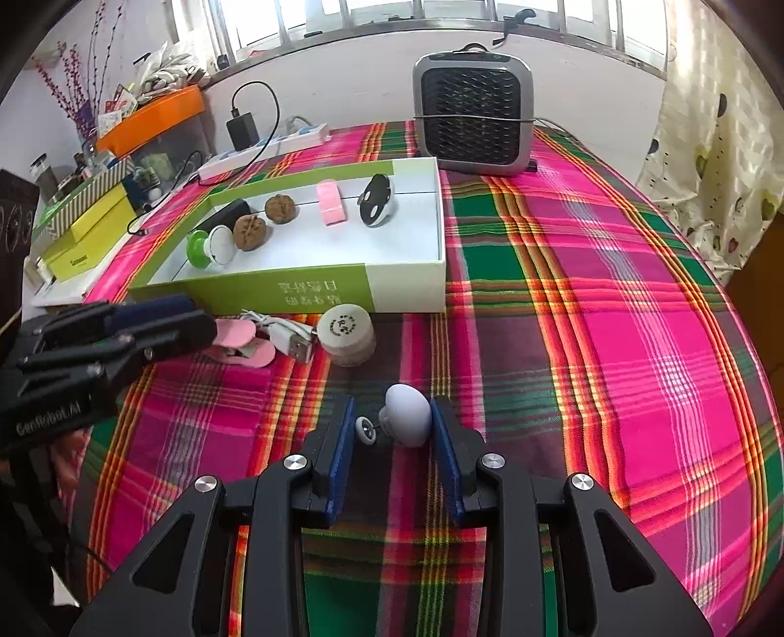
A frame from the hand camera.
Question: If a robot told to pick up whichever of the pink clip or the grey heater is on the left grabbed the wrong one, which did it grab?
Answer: The grey heater.

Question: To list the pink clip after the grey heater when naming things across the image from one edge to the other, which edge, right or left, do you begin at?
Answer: Right.

